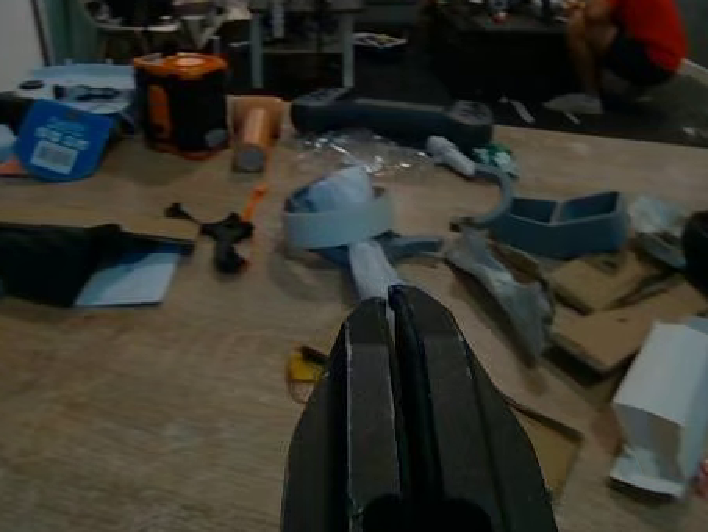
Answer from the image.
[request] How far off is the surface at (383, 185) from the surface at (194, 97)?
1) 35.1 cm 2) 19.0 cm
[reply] 2
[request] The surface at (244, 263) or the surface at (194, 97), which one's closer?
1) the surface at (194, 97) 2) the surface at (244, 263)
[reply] 2
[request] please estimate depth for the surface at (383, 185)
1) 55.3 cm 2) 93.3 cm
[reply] 1
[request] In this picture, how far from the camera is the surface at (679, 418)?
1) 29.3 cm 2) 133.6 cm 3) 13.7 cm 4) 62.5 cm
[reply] 1
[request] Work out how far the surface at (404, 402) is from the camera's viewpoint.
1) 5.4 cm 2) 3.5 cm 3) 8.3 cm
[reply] 3
